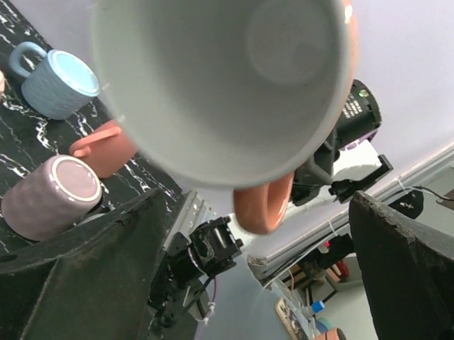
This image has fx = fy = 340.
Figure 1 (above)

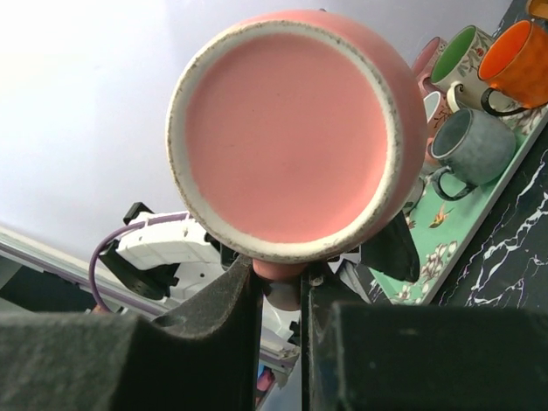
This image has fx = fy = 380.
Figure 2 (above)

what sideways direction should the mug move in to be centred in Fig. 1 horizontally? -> right
